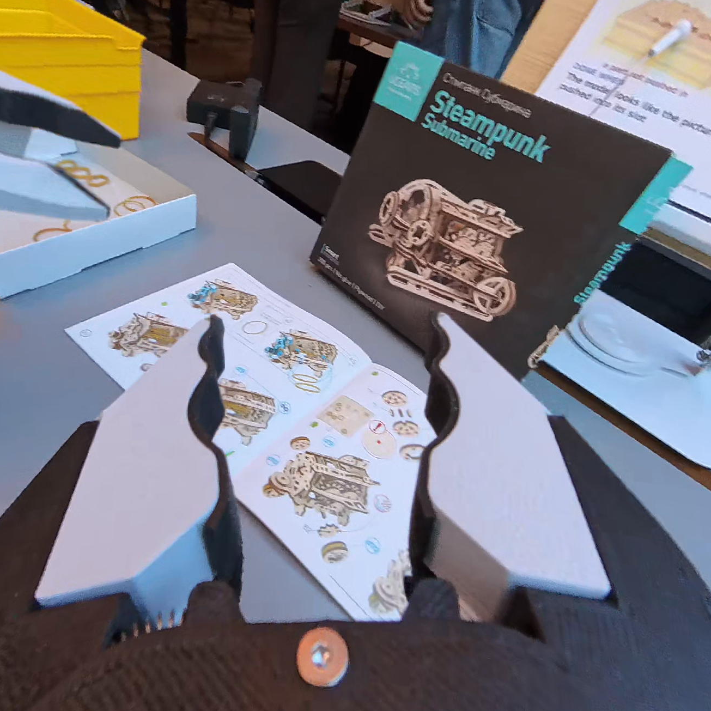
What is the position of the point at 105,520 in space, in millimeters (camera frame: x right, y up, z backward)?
(-40, -26, -68)

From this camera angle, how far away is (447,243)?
12.00 inches

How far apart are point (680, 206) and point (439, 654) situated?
0.316 m

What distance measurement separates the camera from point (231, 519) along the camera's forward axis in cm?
7.8

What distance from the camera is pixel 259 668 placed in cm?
4.9

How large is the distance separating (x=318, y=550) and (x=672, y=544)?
17.4cm

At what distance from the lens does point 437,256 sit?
12.26 inches

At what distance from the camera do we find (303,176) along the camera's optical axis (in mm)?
525

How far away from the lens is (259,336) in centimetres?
31.1

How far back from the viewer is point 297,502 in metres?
0.228

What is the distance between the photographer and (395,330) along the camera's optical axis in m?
0.357

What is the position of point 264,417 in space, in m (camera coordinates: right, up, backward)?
(-0.056, -0.037, -0.260)

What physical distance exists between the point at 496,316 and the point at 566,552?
242mm

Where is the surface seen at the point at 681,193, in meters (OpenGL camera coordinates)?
(0.193, 0.097, -0.273)

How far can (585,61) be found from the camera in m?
0.293
